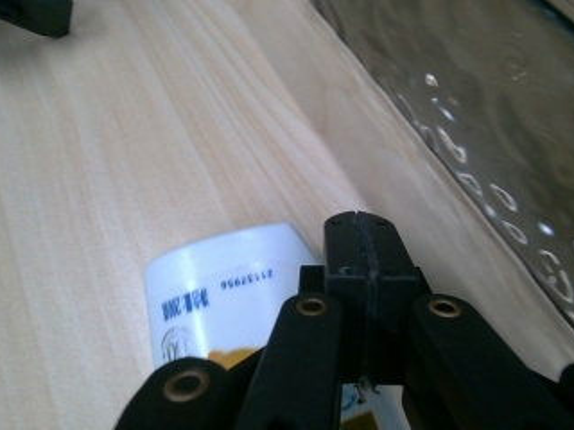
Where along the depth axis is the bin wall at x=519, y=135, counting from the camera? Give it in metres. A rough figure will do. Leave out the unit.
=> 0.09
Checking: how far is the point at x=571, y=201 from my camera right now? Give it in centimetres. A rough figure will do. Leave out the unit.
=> 9
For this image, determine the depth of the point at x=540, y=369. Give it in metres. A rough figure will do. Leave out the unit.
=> 0.11
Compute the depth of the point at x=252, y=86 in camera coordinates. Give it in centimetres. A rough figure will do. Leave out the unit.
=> 17
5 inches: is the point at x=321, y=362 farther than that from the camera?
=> no
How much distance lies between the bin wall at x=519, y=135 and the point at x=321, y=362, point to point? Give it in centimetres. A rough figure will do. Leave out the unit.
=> 8
